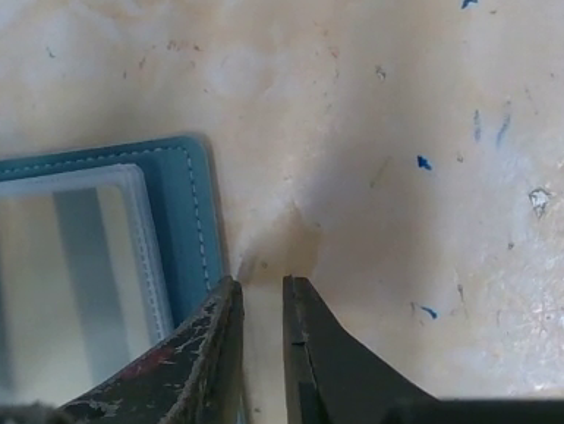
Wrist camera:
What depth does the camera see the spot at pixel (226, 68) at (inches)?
6
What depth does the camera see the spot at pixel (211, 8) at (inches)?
6
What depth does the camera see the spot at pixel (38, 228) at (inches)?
6
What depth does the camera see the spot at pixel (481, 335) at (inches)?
6
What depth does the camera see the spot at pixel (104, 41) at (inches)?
6
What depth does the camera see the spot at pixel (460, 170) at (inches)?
5
